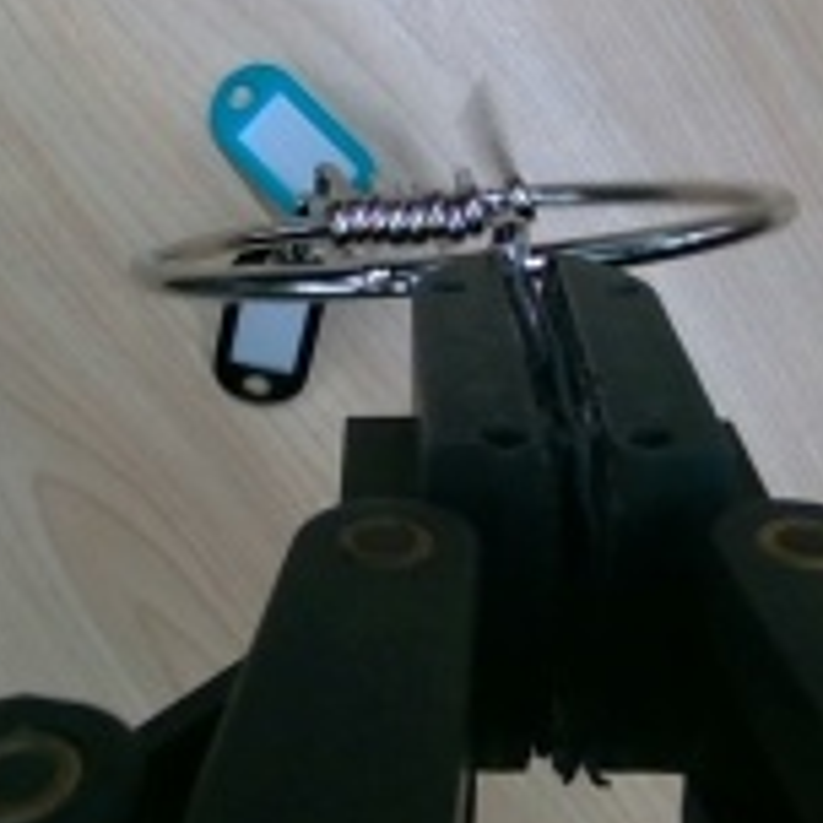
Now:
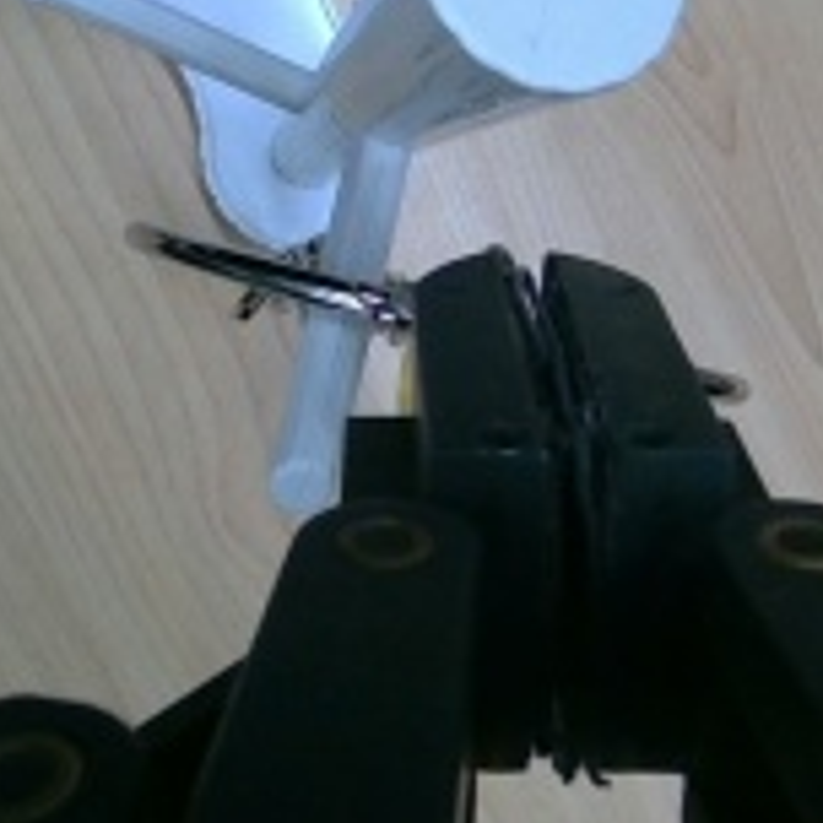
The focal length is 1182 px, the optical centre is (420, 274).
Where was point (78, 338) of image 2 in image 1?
out of view
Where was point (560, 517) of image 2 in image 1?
on the gripper
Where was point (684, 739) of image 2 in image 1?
on the gripper
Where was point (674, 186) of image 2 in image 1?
out of view
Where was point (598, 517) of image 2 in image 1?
on the gripper
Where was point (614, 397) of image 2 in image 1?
on the gripper
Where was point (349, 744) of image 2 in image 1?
on the gripper
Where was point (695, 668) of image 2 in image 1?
on the gripper
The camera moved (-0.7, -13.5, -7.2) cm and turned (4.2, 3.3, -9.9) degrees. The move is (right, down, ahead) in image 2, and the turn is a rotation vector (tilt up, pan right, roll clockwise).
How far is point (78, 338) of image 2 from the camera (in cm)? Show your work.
Same point in image 1: out of view, so can't triangulate
Depth ≈ 32.6 cm
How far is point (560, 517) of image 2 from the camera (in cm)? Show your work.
Same point in image 1: it moves with the camera, so can't triangulate
Depth ≈ 8.2 cm
